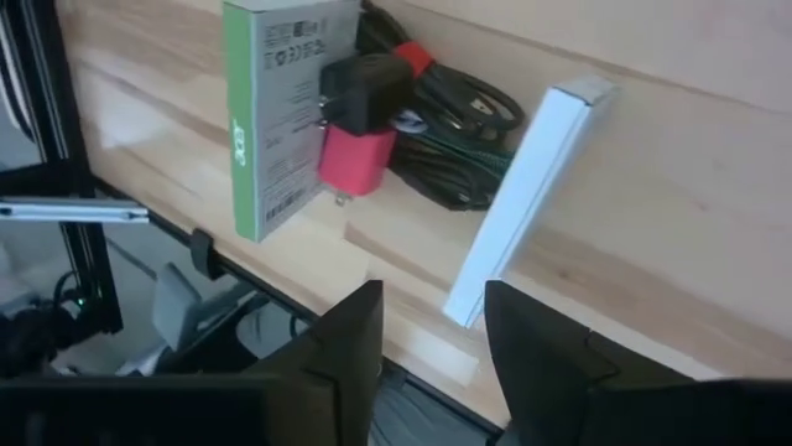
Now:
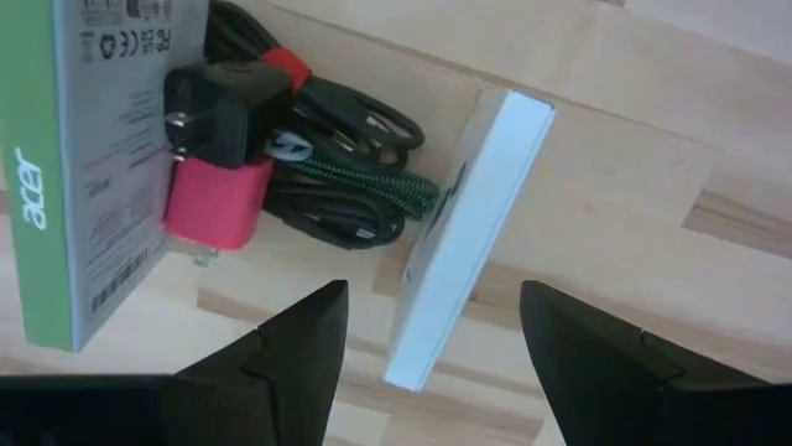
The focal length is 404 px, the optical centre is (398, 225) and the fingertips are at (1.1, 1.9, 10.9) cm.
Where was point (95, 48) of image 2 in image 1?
[273, 61]
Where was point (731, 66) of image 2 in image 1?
out of view
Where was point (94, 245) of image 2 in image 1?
[269, 179]
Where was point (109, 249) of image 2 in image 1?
[278, 183]
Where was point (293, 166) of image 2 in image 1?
[413, 137]
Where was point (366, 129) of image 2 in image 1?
[467, 111]
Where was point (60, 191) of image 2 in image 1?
[251, 143]
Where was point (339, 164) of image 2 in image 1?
[445, 138]
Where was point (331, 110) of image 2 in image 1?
[441, 94]
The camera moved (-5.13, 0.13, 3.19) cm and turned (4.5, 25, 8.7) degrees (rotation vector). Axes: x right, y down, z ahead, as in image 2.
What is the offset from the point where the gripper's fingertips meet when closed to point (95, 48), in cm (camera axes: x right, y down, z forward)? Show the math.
In image 1: (273, 61)
Lens distortion: small
Without the rotation = (273, 61) rotated by (-4.5, -25, -8.7) degrees = (10, 96)
Parallax in x = 10 - 95 = -85 px
Pixels from centre = 10 - 398 = -388 px
Depth = (focal length * move right - pixels from centre * move ahead) / parallax = (404 * (-5.13) - (-388) * 3.19) / (-85) = (-2072.52 - (-1237.72)) / (-85) = -834.8 / (-85) = 9.8 cm
Right of the camera = (x - centre x) * depth / focal length = (95 - 398) * 9.8 / 404 = -7.4 cm
Down from the camera = (y - centre y) * depth / focal length = (48 - 225) * 9.8 / 404 = -4.3 cm
From the fingertips = (right, down, depth) - fingertips = (-7.4, -4.3, 9.8) - (1.1, 1.9, 10.9) = (-8.5, -6.2, -1.1) cm
Between the fingers? no
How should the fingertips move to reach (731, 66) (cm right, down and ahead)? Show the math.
In image 1: out of view, so can't triangulate
Estimated depth ≈ 19.1 cm
Right of the camera ≈ 16.0 cm
Down from the camera ≈ -7.6 cm
From the fingertips = (right, down, depth) - fingertips = (16.0, -7.6, 19.1) - (1.1, 1.9, 10.9) = (14.9, -9.5, 8.2) cm
Between the fingers? no
